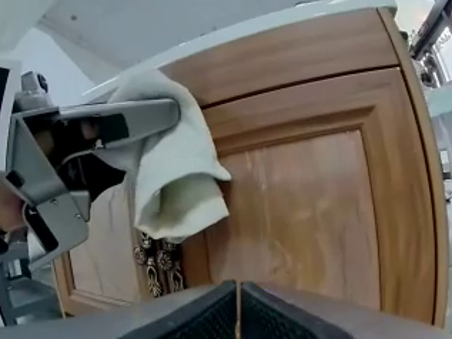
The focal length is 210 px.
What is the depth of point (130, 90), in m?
0.174
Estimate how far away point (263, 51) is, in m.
0.204
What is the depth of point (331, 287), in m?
0.181
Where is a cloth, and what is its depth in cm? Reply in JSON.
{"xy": [174, 168], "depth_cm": 17.5}
